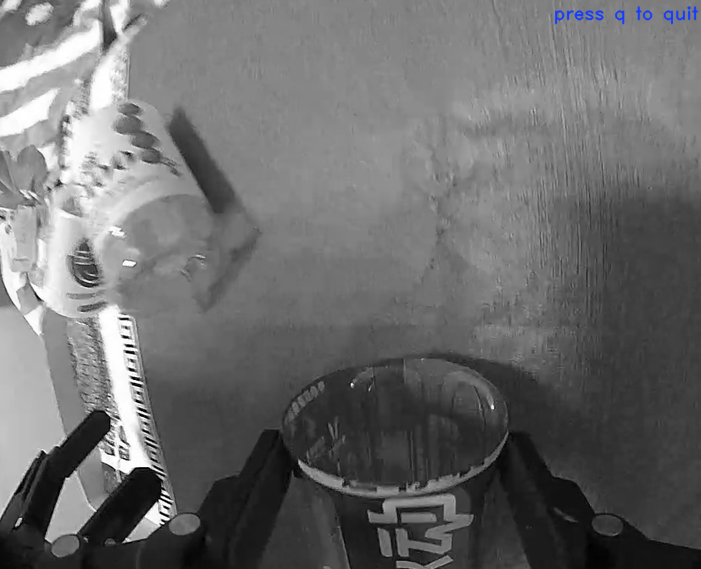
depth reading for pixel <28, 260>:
88.3 centimetres.
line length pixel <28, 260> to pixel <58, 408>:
81.9 centimetres.
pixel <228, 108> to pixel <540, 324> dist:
17.8 centimetres.
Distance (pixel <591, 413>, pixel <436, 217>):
8.8 centimetres.
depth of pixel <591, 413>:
12.4 centimetres.
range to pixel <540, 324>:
13.3 centimetres.
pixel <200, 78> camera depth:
21.4 centimetres.
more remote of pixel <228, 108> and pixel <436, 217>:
Pixel <228, 108>.
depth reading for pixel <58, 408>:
32.1 centimetres.
